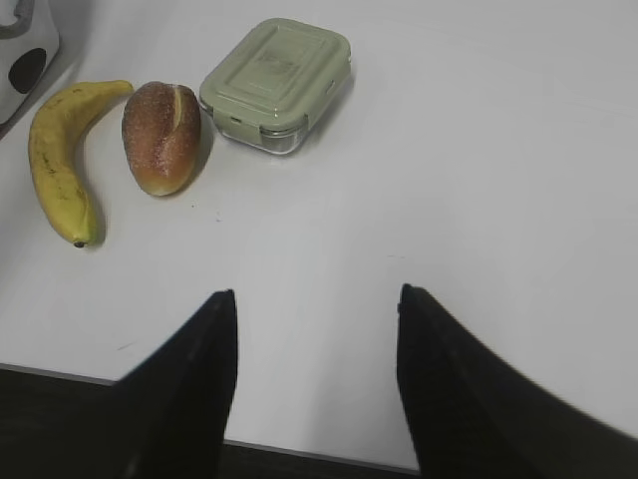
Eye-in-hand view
You're trying to reach the banana. Move left or right? Reply in plain English.

For the banana, it's left.

How far in front of the tool tip does the banana sit along the gripper's pointing direction, ignoring sideways offset? (Unit: centimetres) Reply in plain English.

30.0cm forward.

